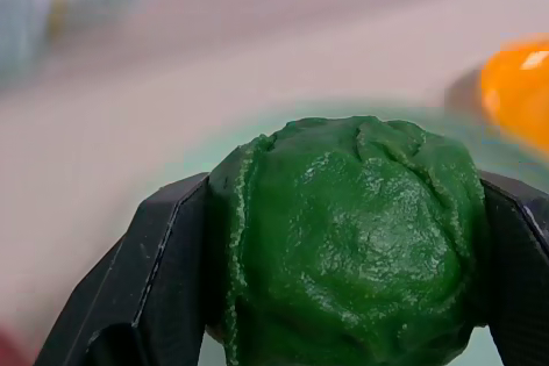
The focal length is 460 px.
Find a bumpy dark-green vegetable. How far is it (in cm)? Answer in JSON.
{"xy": [348, 236], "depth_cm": 7.5}
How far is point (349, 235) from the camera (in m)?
0.075
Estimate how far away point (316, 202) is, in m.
0.077
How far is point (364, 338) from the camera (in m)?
0.071
